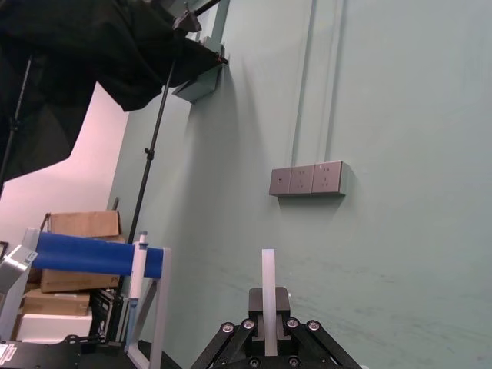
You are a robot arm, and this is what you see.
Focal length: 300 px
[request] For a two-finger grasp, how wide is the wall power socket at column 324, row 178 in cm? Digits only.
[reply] 8.5
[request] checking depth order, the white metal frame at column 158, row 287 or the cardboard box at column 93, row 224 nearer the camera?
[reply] white metal frame
